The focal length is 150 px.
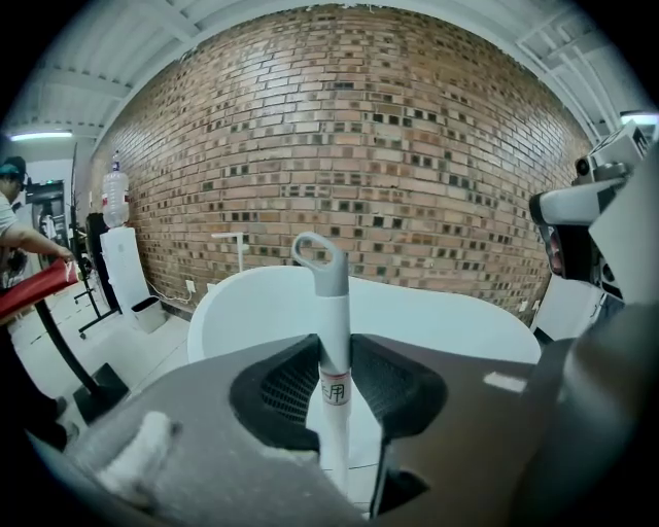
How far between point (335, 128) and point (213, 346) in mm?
876

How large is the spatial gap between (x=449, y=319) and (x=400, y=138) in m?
0.876

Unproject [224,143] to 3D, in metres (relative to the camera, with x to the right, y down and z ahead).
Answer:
(-0.574, -0.628, 0.616)

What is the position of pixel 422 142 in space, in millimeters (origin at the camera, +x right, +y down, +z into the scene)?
(412, -540, 549)

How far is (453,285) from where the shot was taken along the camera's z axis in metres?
0.742

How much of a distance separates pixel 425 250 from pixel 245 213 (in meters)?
0.934

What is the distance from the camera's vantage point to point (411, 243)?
700mm

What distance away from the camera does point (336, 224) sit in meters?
0.709

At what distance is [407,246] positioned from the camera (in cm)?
70.6

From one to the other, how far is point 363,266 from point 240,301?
21.91 inches

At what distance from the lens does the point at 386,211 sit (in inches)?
26.28

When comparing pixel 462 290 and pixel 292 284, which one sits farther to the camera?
pixel 462 290

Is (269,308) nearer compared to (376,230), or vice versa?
(269,308)

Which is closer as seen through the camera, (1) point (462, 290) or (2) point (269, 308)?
(2) point (269, 308)

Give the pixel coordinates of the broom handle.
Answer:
(332,299)

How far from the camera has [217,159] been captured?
644 mm

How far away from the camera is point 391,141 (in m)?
0.567

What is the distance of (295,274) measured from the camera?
2.249 ft
